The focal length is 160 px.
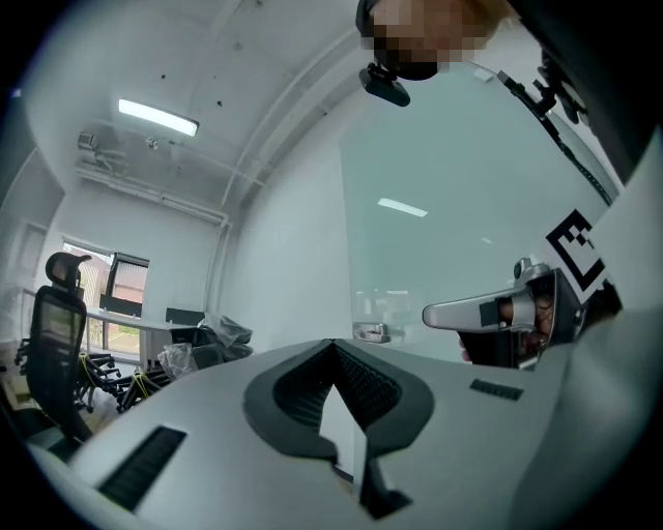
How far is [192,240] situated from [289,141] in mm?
2598

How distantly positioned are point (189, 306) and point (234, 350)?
2017mm

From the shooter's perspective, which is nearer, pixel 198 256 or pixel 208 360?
pixel 208 360

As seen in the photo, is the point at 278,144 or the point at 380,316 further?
the point at 278,144

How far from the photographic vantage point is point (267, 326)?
4.584 feet

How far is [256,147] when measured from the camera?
215.0 centimetres

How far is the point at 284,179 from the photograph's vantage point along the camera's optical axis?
1.989 metres

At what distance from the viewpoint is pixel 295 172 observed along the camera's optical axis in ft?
5.799

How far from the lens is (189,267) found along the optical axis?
2.357 metres

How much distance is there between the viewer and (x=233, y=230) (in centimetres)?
314.0

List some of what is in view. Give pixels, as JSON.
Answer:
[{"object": "door", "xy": [445, 207]}]

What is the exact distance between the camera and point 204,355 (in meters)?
1.009

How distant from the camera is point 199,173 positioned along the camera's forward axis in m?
2.456

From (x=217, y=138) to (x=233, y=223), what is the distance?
1793 mm

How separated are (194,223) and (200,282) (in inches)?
48.05

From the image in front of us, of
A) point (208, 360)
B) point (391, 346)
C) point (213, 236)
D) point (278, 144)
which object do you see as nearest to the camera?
point (391, 346)

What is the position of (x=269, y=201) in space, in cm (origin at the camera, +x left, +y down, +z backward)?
(93.9, -95.9, -216.9)

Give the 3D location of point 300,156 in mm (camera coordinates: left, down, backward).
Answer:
(416, -1434, -1812)
